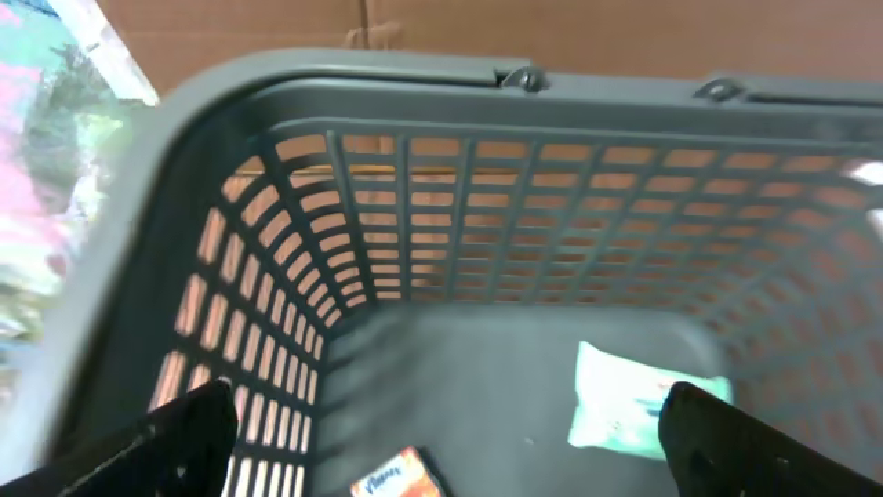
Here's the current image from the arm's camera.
### Report the distance the tissue pack lies ahead of the fingertips along the gripper's heading.
about 20.4 cm

### For the next grasp on the tissue pack, shift left or shift right?
right

